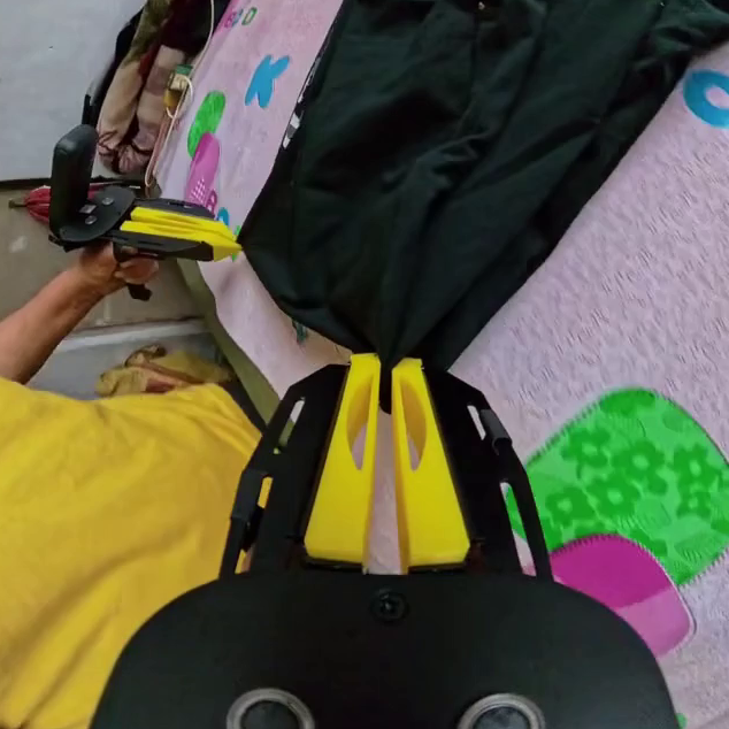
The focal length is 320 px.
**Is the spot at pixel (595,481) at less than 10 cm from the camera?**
no

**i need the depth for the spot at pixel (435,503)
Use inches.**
2.7

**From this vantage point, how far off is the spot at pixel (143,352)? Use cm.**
159.5

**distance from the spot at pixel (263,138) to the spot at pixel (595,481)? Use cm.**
42.7

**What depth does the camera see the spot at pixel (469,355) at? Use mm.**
183

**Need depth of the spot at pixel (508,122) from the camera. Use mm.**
126

